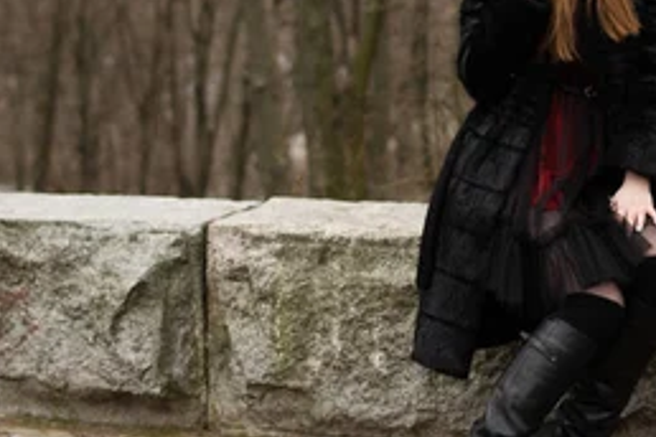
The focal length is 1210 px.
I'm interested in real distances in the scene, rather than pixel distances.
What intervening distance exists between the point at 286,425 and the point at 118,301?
1.86 feet

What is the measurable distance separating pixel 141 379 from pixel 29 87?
22.3 m

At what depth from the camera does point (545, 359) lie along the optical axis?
2661 mm

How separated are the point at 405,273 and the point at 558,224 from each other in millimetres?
545

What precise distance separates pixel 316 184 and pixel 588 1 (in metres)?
6.05

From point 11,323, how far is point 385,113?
513 inches

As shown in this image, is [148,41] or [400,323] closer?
[400,323]

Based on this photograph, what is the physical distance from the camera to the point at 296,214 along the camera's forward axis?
345 cm

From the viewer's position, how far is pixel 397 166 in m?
16.8

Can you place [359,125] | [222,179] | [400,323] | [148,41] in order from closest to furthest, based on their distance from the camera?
1. [400,323]
2. [359,125]
3. [148,41]
4. [222,179]

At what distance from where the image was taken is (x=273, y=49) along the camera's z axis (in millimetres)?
10132

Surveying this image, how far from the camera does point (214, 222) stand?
3.40 metres

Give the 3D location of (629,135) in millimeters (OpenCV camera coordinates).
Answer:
(691, -188, 2733)

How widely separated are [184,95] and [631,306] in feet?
69.0

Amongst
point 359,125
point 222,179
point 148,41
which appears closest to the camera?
point 359,125

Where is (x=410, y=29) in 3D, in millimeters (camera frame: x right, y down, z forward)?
(1115, -2577, 16427)

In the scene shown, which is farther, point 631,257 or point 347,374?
point 347,374

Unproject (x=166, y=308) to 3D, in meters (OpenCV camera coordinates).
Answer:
(-0.43, 0.24, 3.42)

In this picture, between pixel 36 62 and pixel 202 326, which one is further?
pixel 36 62

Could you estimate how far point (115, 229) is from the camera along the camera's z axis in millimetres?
3423

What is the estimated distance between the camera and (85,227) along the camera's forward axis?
11.3ft

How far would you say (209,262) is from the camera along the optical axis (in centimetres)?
341

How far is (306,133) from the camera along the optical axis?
8904 mm
